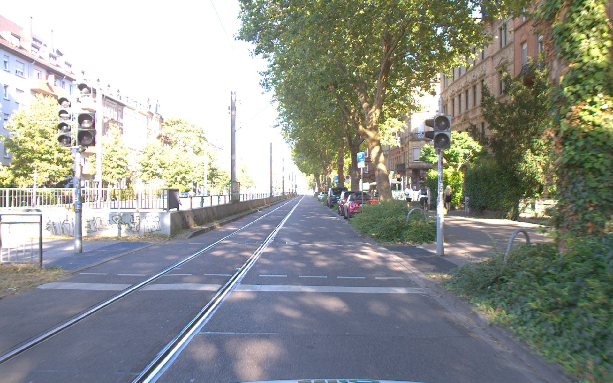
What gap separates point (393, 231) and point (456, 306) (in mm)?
9051

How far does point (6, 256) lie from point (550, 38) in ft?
31.1

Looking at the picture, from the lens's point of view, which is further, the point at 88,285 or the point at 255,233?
the point at 255,233

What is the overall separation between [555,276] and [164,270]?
20.4 ft

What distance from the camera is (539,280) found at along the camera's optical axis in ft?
18.5

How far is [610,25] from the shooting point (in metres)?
6.22

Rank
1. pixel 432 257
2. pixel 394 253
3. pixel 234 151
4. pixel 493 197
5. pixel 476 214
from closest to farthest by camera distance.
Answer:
pixel 432 257 < pixel 394 253 < pixel 493 197 < pixel 476 214 < pixel 234 151

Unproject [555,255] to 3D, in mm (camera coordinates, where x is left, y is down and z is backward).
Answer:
(-2468, 647, -5219)

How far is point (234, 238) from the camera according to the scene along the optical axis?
15621 millimetres

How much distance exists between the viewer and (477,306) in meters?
6.19

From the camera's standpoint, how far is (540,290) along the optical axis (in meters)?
5.34

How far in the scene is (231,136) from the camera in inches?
1200

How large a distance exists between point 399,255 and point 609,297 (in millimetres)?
7263

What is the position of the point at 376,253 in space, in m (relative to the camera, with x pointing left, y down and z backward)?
(-1.53, 1.45, -12.13)

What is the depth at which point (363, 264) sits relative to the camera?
10.2 m

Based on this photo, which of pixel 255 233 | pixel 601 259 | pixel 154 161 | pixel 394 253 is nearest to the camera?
pixel 601 259

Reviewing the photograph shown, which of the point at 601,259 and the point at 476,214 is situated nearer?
the point at 601,259

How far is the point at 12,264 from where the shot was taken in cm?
888

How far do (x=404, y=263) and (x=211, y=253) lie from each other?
4.30 m

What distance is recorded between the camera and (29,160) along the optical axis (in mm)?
41746

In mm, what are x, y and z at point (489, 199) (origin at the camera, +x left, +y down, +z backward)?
(-8936, 511, -25901)

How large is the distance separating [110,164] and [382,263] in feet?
169
